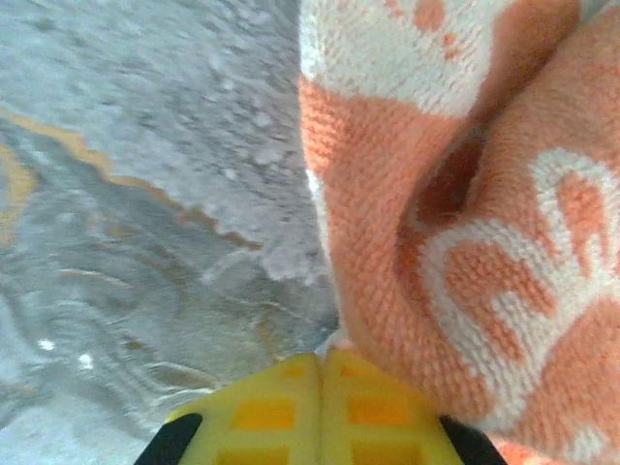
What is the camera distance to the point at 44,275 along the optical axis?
7.6cm

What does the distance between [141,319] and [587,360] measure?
0.088 metres

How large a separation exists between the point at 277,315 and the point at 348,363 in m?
0.021

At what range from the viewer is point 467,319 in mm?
64

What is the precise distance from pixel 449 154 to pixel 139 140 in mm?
66

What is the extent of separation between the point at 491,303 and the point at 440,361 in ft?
0.043

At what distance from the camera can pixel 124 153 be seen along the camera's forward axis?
0.246 ft

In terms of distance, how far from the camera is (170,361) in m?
0.088

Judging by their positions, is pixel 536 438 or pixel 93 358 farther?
pixel 93 358

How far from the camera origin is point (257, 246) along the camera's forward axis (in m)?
0.087

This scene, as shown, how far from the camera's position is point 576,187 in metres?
0.068

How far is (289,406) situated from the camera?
0.225 feet

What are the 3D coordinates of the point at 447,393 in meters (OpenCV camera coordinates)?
(0.022, 0.026, 0.062)

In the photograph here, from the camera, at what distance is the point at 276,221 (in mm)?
87

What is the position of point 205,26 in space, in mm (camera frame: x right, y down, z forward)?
(-21, -40, 74)

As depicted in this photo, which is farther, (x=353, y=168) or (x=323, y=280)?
(x=323, y=280)

